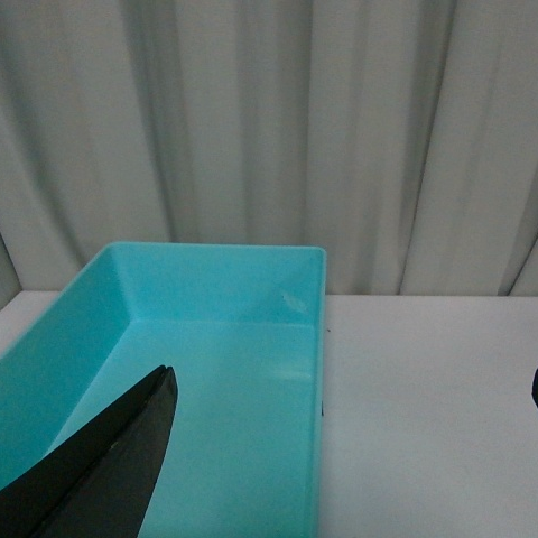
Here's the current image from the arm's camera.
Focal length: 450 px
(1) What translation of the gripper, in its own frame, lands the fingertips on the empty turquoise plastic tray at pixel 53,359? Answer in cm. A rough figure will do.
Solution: left by 23, then down by 19, then forward by 22
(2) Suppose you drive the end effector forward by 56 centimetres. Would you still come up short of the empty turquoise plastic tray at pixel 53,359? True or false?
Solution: False
